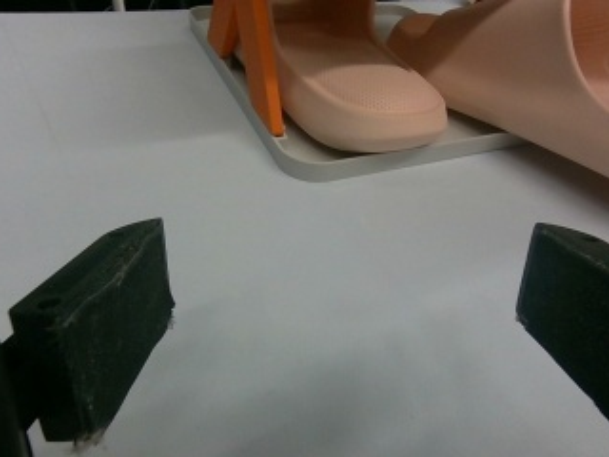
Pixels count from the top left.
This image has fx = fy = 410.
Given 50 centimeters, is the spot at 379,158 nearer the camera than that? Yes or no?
yes
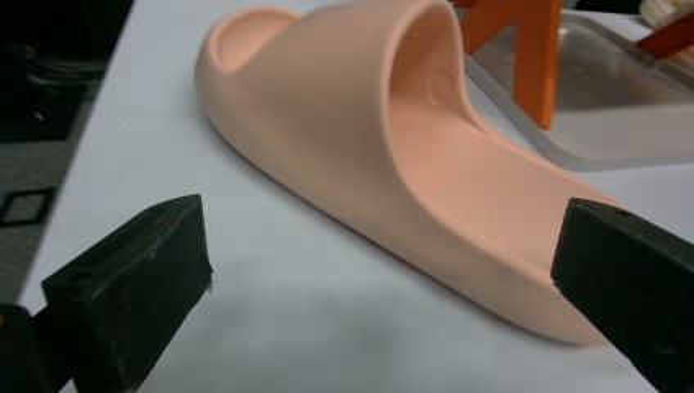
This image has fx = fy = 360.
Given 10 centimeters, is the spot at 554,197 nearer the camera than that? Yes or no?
no
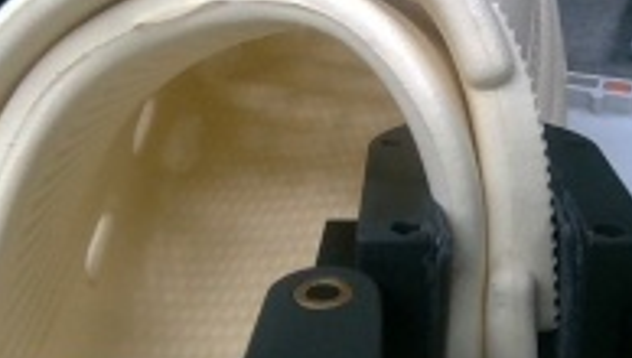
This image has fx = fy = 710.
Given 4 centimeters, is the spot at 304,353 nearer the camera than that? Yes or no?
no
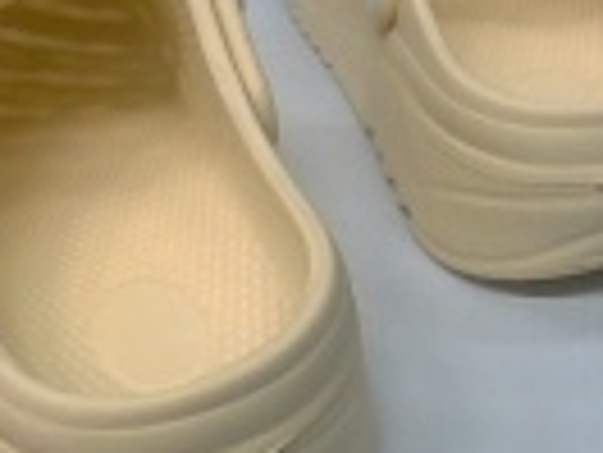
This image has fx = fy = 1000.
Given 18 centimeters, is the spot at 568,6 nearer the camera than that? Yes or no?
no
